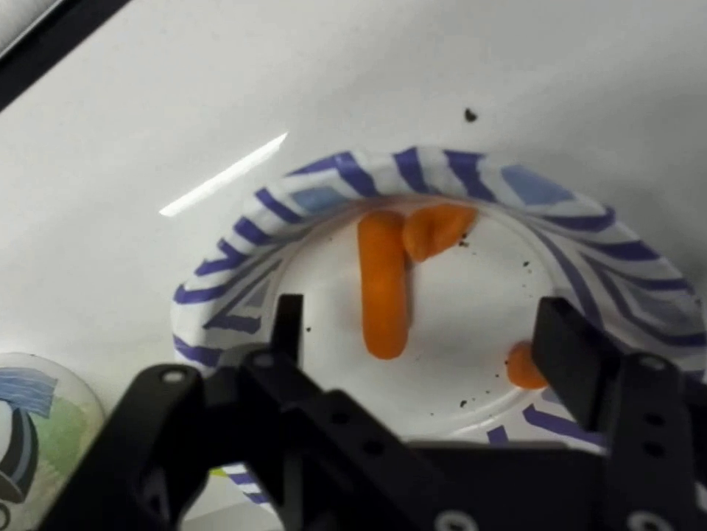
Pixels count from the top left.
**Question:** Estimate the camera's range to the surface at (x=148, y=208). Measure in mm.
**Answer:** around 178 mm

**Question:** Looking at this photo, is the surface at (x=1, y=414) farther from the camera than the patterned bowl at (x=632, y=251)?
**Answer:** yes

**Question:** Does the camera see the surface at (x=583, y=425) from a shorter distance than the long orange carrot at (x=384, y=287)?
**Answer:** yes

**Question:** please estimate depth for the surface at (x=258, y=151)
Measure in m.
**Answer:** around 0.165 m

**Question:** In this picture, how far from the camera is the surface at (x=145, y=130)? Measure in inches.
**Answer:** around 6.5 in

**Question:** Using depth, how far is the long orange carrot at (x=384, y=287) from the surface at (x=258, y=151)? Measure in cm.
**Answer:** around 5.8 cm

